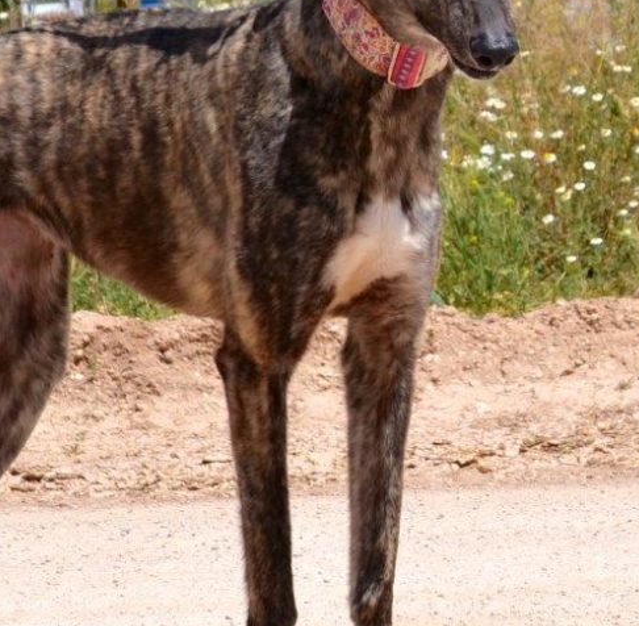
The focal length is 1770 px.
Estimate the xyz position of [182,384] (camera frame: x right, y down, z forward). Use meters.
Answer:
(-0.58, 0.30, 7.42)

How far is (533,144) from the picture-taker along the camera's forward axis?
9.38 meters

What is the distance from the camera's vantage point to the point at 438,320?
769 cm

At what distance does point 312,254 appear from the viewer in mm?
3816

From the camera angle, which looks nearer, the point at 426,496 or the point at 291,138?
the point at 291,138

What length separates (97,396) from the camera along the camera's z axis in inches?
289

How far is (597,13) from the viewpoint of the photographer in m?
10.6

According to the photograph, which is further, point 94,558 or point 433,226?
point 94,558

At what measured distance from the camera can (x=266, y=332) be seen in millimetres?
3852

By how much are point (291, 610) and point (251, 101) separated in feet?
3.72

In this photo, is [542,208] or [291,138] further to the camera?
[542,208]

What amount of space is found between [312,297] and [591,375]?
12.2 feet

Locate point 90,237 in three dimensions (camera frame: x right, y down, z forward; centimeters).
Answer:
(-59, -19, 449)

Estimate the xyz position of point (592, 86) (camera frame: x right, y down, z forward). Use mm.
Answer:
(1488, -1242, 9746)

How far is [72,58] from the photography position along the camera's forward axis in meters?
4.53

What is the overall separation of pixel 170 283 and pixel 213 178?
378 millimetres

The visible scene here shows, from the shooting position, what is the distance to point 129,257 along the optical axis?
4.44 metres

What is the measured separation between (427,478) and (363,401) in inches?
95.9

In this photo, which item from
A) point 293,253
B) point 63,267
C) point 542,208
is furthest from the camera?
point 542,208

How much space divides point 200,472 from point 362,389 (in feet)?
8.45

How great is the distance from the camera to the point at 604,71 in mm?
9921

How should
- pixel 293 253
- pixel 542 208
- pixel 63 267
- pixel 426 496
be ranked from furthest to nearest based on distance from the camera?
pixel 542 208 > pixel 426 496 > pixel 63 267 > pixel 293 253

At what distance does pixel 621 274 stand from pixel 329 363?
1745mm
